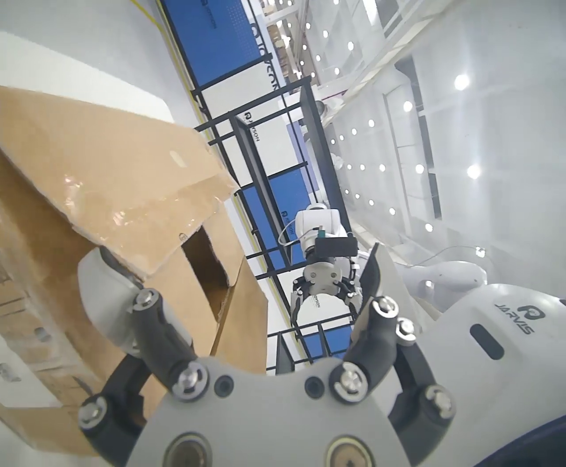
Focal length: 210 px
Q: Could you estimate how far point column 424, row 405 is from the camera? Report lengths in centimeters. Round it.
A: Approx. 6cm
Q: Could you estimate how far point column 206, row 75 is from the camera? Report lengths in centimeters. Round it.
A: Approx. 263cm
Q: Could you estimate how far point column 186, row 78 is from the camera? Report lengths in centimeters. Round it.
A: Approx. 257cm
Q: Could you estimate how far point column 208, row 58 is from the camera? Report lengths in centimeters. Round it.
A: Approx. 255cm
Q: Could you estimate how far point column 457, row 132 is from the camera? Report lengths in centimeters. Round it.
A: Approx. 362cm
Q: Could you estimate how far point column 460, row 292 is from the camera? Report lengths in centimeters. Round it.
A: Approx. 47cm
